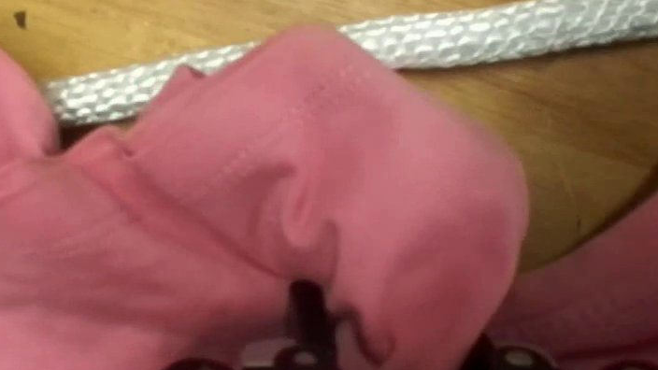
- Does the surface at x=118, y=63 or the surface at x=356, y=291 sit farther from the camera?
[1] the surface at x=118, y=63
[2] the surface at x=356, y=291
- [1] the surface at x=118, y=63
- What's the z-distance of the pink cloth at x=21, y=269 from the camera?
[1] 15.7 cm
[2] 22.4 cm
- [1] 15.7 cm
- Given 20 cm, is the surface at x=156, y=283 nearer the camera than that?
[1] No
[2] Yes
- [2] Yes
